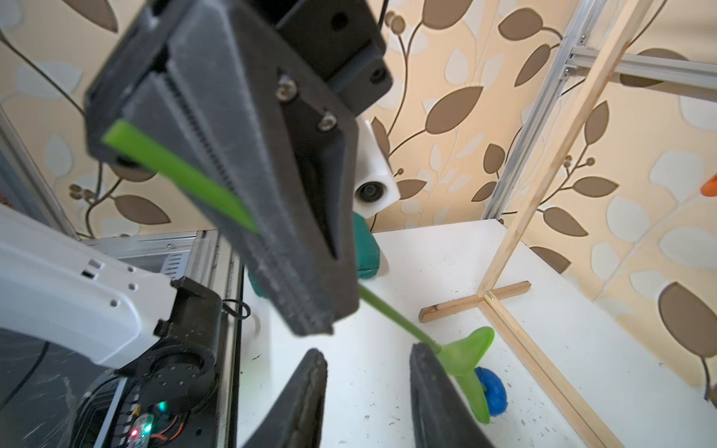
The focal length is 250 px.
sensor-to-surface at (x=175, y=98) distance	6.5 cm
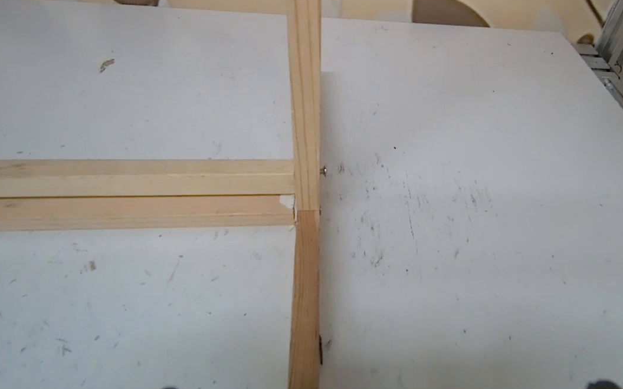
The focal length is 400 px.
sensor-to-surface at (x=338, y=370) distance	18.3 cm
